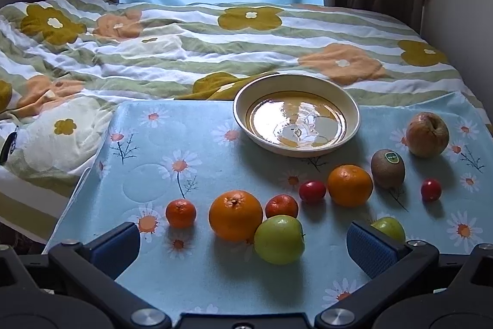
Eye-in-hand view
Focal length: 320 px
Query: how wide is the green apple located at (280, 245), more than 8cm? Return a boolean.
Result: false
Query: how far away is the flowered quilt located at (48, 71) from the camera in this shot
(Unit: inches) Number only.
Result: 39.4
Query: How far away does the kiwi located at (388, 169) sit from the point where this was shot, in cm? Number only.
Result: 39.5
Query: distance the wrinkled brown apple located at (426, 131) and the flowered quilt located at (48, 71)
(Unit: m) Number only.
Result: 1.178
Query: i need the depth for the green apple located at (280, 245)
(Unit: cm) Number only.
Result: 31.5
